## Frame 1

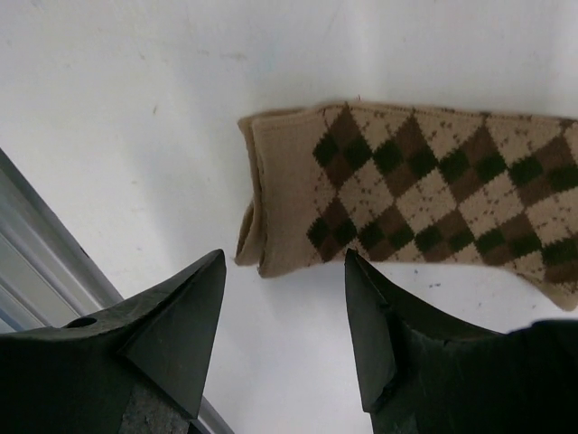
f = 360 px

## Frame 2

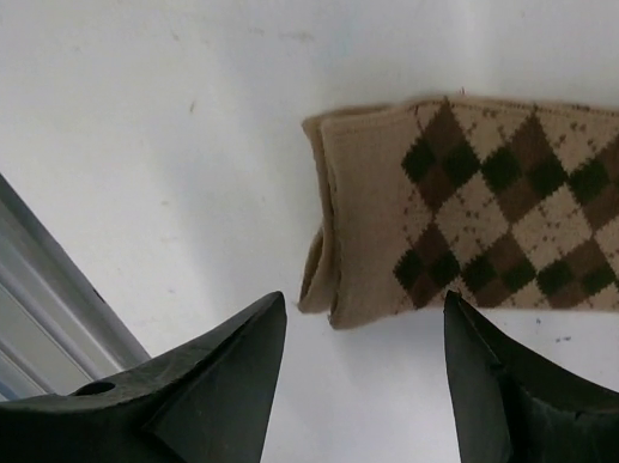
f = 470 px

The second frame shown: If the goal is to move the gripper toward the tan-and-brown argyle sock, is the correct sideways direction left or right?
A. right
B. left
A.
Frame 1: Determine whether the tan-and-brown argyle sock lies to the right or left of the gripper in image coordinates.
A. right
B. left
A.
